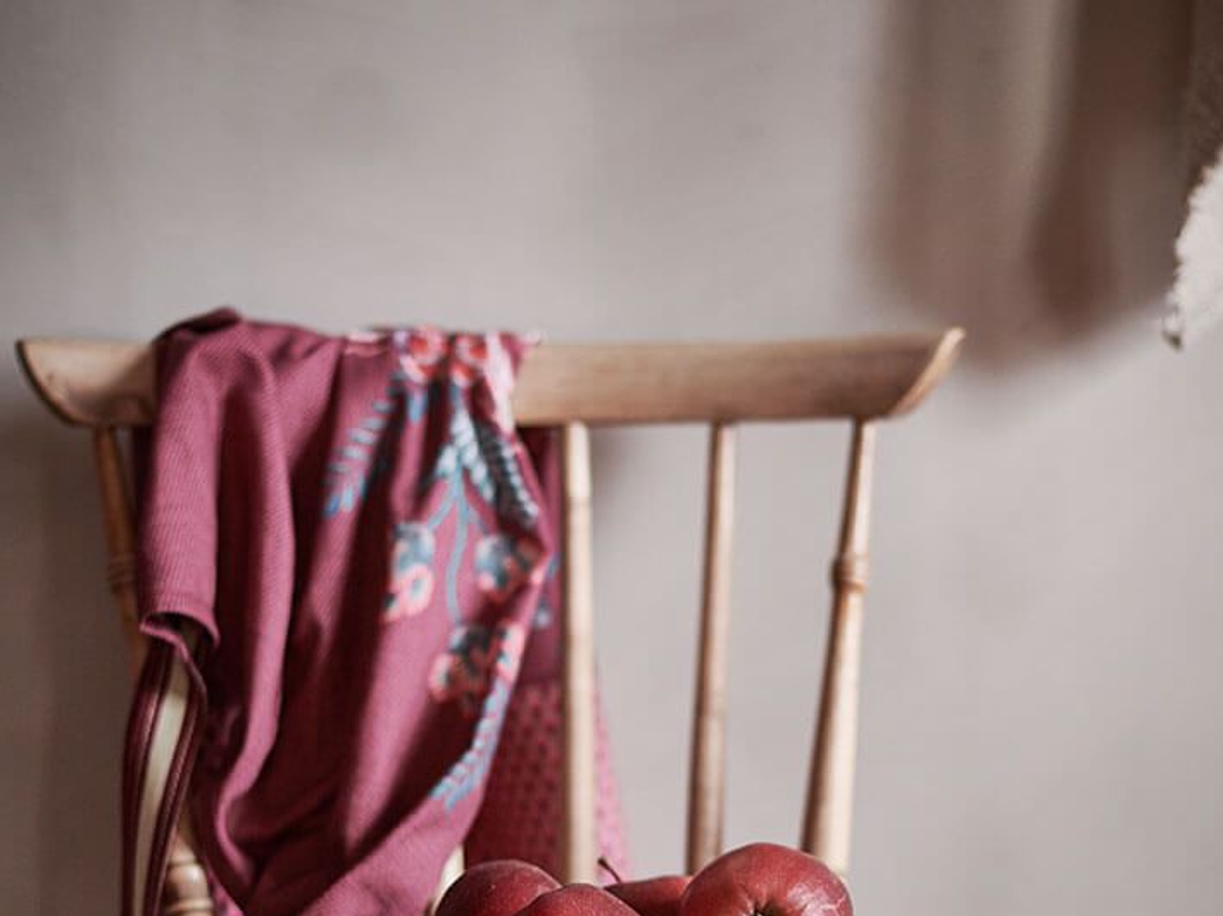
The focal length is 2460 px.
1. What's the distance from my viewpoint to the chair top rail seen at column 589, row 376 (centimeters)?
116.9 cm
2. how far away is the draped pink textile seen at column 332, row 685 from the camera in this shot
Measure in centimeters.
114.6 cm
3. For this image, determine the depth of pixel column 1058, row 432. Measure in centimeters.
126.5 cm
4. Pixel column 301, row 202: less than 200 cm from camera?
yep
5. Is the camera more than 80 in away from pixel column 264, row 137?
nope
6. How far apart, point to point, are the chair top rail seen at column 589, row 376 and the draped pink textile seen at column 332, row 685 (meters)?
0.191 m
